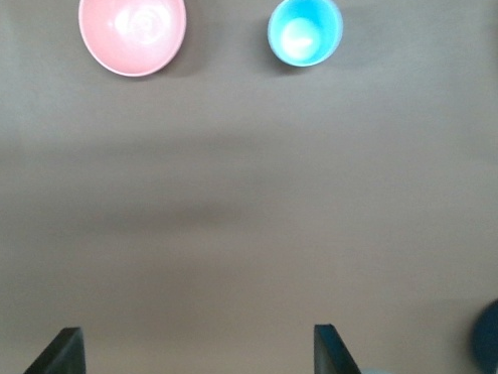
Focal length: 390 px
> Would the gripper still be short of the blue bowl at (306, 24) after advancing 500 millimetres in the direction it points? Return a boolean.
False
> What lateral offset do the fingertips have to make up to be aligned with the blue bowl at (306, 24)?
114 millimetres to the right, approximately.
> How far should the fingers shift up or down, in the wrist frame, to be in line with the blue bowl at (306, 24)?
Target offset 226 millimetres up.
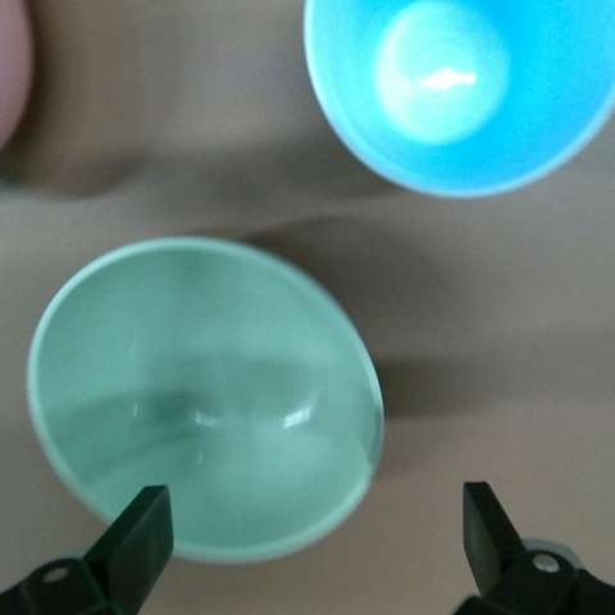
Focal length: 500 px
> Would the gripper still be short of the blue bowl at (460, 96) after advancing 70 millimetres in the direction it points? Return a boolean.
False
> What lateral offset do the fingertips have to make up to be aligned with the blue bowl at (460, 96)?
52 millimetres to the right, approximately.
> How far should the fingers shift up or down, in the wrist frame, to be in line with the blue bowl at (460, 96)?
Target offset 136 millimetres up.
